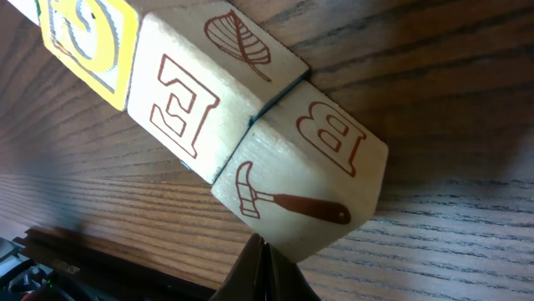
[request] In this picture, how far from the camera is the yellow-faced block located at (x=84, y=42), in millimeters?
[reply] 63 millimeters
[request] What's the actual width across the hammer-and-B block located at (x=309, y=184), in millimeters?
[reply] 31 millimeters
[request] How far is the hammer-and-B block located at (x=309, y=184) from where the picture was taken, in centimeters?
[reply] 5.7 centimeters
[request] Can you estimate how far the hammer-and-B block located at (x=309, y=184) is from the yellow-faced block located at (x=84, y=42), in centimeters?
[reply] 6.2 centimeters
